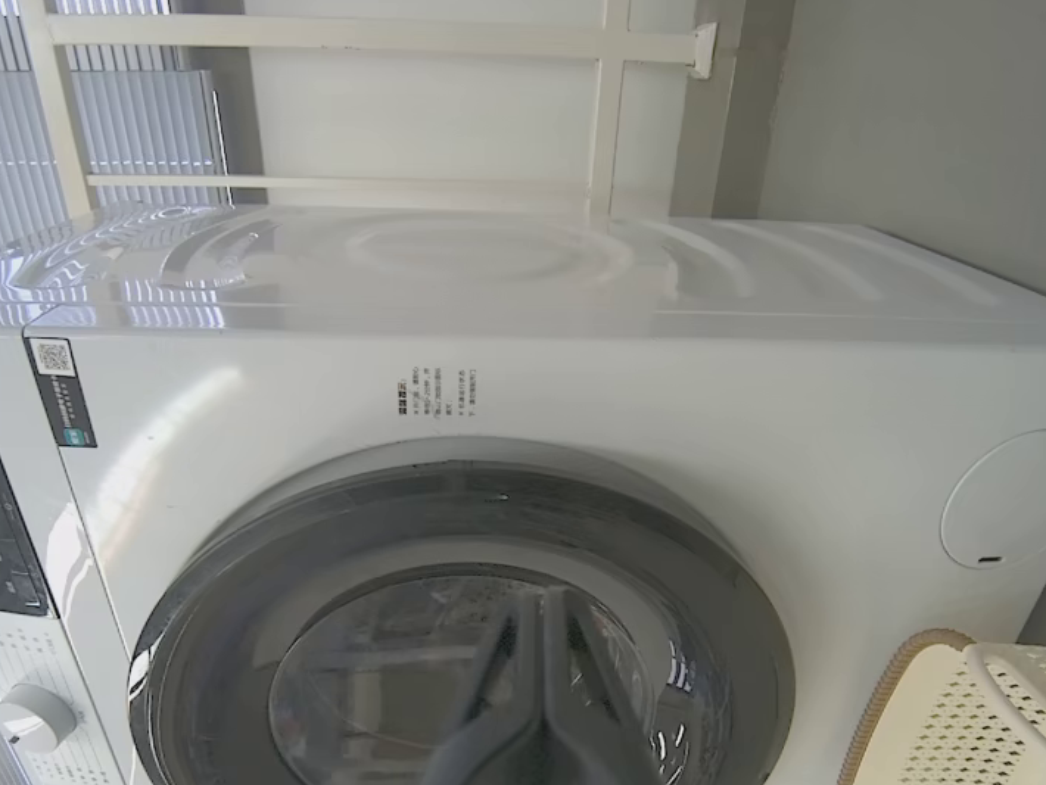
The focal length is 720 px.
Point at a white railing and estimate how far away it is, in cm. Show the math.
Pixel: (609, 43)
Edges: (39, 91), (620, 91)
Span in pixels = 620 - 39 = 581 px
Physical span ≈ 76.0 cm
Distance from the camera = focal length · physical span / span in pixels = 720 · 76.0 / 581 = 94.2 cm
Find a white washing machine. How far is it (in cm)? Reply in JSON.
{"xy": [267, 430], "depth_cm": 40.2}
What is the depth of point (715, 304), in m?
0.448
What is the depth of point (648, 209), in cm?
108.3
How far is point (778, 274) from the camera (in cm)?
52.3
